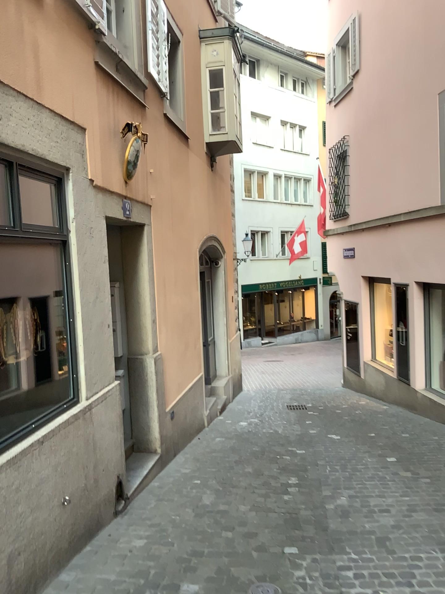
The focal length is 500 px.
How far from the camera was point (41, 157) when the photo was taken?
310 centimetres

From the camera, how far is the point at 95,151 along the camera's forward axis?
12.7ft

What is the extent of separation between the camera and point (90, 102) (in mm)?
3809

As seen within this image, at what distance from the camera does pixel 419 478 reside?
15.4 ft

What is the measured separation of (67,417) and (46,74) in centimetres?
220

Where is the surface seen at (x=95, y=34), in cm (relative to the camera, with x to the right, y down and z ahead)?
(-101, -204, 389)

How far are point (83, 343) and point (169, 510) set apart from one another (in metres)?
1.61

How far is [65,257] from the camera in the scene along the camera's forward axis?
354 centimetres

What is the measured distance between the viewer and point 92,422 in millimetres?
3641

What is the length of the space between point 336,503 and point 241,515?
826 millimetres

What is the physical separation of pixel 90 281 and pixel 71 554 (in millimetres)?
1892

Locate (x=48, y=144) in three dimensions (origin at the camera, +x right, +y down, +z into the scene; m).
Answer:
(-1.12, -0.97, 3.19)

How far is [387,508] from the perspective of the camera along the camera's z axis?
13.3ft

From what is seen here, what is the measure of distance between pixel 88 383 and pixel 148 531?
121cm

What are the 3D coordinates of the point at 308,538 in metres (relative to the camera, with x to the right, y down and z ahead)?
(0.61, 1.74, 3.56)

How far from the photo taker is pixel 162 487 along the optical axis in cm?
468

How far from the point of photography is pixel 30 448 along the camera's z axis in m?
2.77
